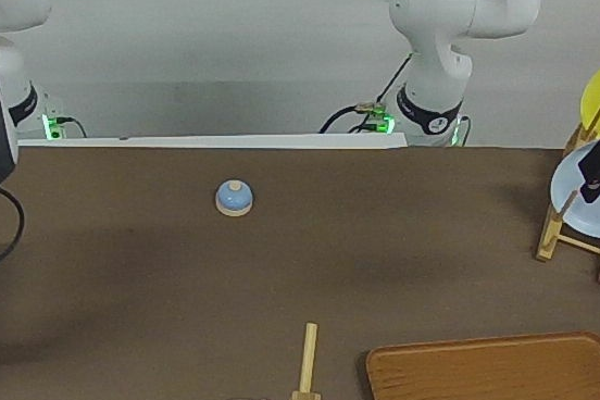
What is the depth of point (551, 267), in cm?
109.7
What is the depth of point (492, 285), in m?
1.071
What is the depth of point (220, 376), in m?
0.974
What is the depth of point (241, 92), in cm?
193.6
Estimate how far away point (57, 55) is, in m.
1.797
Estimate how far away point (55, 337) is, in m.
1.005
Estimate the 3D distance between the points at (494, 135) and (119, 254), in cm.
150.0
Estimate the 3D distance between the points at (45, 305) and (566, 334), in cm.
79.8
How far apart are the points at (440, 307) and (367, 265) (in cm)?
13.2
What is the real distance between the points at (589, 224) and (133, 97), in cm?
126.6
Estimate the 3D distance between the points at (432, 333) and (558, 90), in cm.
130.6
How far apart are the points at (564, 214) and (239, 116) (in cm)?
110.0
